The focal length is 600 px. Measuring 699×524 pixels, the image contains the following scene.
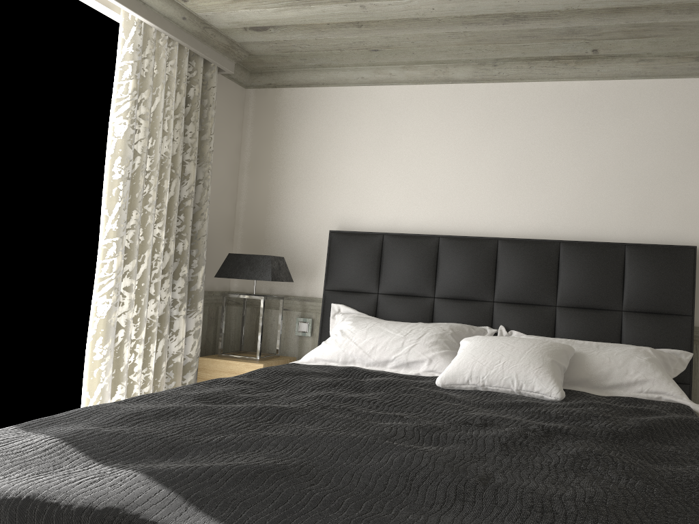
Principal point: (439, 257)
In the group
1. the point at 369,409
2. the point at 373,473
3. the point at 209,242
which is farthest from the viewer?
the point at 209,242

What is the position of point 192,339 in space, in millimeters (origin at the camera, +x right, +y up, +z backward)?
(-1597, -531, -3869)

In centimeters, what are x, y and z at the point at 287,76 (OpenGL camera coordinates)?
(-111, 133, -437)

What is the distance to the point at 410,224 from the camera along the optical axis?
4.16 meters

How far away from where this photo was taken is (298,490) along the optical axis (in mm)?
1426

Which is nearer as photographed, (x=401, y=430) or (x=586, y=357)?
(x=401, y=430)

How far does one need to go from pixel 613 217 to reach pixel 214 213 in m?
2.76

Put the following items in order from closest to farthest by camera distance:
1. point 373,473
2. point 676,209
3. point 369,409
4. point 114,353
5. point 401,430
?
1. point 373,473
2. point 401,430
3. point 369,409
4. point 114,353
5. point 676,209

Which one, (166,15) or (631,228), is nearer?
(166,15)

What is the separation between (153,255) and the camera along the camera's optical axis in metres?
3.56

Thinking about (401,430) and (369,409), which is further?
(369,409)

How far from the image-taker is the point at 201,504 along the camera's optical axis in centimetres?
130

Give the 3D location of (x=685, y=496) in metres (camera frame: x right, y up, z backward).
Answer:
(0.64, -0.62, -1.56)

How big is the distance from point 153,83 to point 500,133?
7.07 feet

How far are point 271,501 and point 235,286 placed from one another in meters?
3.35

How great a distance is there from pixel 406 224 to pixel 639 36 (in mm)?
1881

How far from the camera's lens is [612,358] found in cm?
316

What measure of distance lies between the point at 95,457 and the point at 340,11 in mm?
2635

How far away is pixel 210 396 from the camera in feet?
7.75

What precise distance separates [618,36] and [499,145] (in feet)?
3.30

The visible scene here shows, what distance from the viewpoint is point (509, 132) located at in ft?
13.2

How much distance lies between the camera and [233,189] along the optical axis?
4477 millimetres

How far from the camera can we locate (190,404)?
7.19ft
